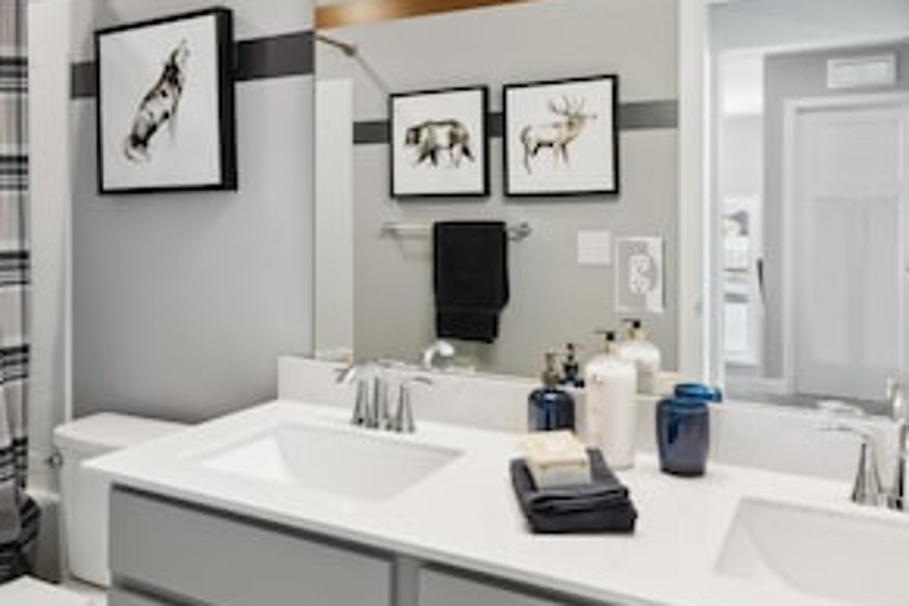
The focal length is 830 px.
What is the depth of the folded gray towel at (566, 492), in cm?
119.9
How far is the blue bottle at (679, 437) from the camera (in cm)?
143.7
